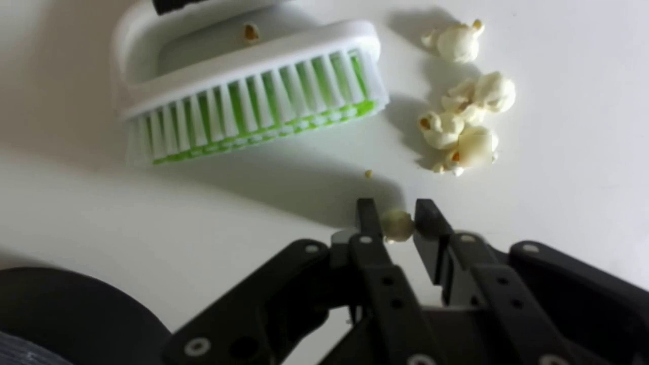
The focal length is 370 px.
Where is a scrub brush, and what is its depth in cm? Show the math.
Position in the image: (296, 84)
Endpoints: (113, 89), (379, 44)
Size in the image = √((379 − 113)² + (89 − 44)²) = 270 px
Real size ≈ 10.1 cm
Distance = focal length × real size ÷ size in the image = 370 × 10.1 ÷ 270 = 13.8 cm
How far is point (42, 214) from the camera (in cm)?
17.7
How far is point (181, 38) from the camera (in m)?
0.160
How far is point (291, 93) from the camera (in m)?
0.131
